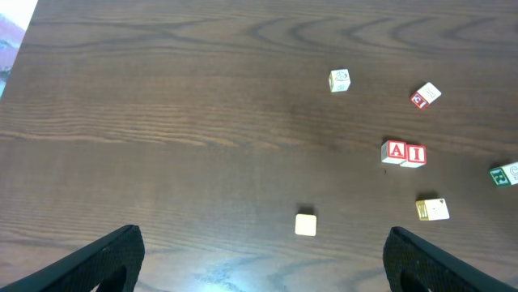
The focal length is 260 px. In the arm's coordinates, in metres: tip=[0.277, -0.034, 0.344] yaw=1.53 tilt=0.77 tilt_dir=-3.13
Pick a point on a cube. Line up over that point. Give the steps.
Cube: pixel (338, 76)
Going straight down, the gripper lands at: (270, 233)
Error right in the picture ≈ 0.122 m
Error up in the picture ≈ 0.267 m
Picture right, in the arm's axes = (cos(yaw), sin(yaw)) = (cos(1.53), sin(1.53)) = (0.041, 0.999)
Picture up, in the arm's axes = (-sin(yaw), cos(yaw)) = (-0.999, 0.041)
Move = error right × picture right + error up × picture up = 0.122 × (0.041, 0.999) + 0.267 × (-0.999, 0.041) = (-0.262, 0.133) m
Goal = tip + move = (0.277, -0.034) + (-0.262, 0.133) = (0.015, 0.099) m
Length of the move = √((-0.262)² + 0.133²) = 0.294 m
Lined up to begin with (within 0.02 m)? 0.294 ≥ 0.02, so no
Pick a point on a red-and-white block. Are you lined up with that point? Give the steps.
Red-and-white block: pixel (394, 147)
Going straight down, the gripper lands at: (270, 233)
Error right in the picture ≈ 0.202 m
Error up in the picture ≈ 0.134 m
Picture right, in the arm's axes = (cos(yaw), sin(yaw)) = (cos(1.53), sin(1.53)) = (0.041, 0.999)
Picture up, in the arm's axes = (-sin(yaw), cos(yaw)) = (-0.999, 0.041)
Move = error right × picture right + error up × picture up = 0.202 × (0.041, 0.999) + 0.134 × (-0.999, 0.041) = (-0.126, 0.207) m
Goal = tip + move = (0.277, -0.034) + (-0.126, 0.207) = (0.151, 0.173) m
Length of the move = √((-0.126)² + 0.207²) = 0.242 m
Lined up (within 0.02 m)? 0.242 ≥ 0.02, so no
